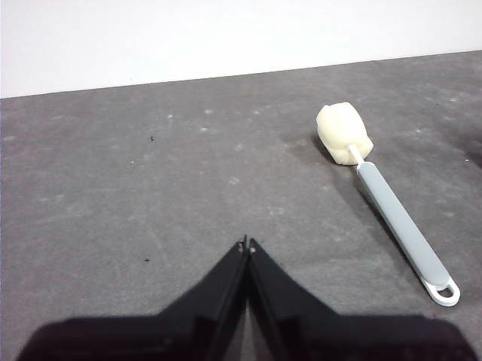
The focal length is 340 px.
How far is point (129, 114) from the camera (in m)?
0.583
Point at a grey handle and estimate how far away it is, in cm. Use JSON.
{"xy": [429, 267], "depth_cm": 25.8}
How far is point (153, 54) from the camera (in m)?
0.697
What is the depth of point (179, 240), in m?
0.314
